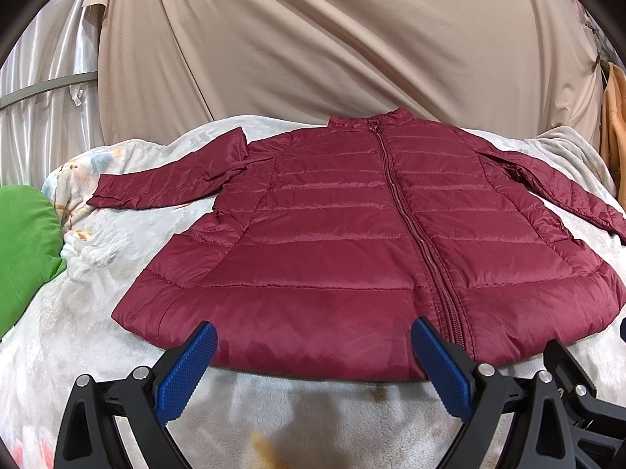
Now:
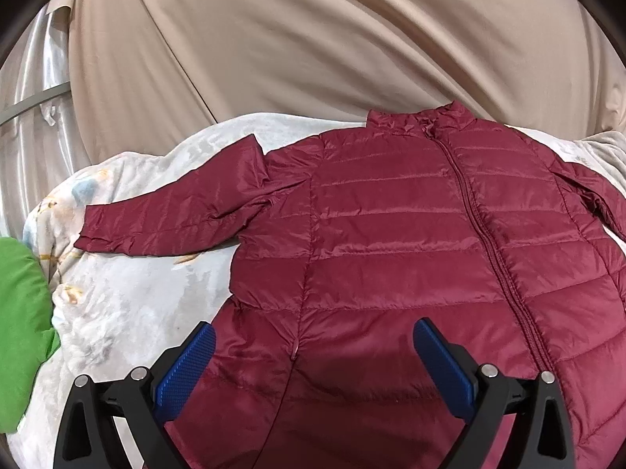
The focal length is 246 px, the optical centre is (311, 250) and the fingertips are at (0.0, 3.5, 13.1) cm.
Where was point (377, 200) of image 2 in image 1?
[318, 166]
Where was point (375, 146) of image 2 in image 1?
[328, 138]
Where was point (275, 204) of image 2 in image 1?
[250, 169]
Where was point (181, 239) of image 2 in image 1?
[180, 194]
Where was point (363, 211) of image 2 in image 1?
[307, 171]
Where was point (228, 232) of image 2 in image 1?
[215, 186]
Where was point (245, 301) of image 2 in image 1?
[221, 211]
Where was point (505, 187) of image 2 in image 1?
[423, 160]
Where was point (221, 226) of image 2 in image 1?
[211, 184]
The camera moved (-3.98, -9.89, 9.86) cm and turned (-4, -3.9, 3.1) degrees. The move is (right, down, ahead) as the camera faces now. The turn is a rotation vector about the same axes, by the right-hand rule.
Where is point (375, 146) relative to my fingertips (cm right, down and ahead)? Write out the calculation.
Same point in image 1: (328, 138)
Lens distortion: too large to triangulate
Depth ≈ 30.5 cm
Right of the camera ≈ 8.8 cm
Down from the camera ≈ -14.2 cm
Offset = (right, down, depth) - fingertips = (8.8, -14.2, 30.5) - (0.0, 3.5, 13.1) = (8.8, -17.7, 17.4) cm
Between the fingers? no
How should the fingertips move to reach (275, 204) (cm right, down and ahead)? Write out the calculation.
Same point in image 1: (250, 169)
Lens distortion: too large to triangulate
Depth ≈ 26.6 cm
Right of the camera = (x - centre x) · depth / focal length = (275 - 311) · 26.6 / 246 = -3.9 cm
Down from the camera = (y - centre y) · depth / focal length = (204 - 250) · 26.6 / 246 = -5.0 cm
Offset = (right, down, depth) - fingertips = (-3.9, -5.0, 26.6) - (0.0, 3.5, 13.1) = (-3.9, -8.5, 13.5) cm
Between the fingers? no
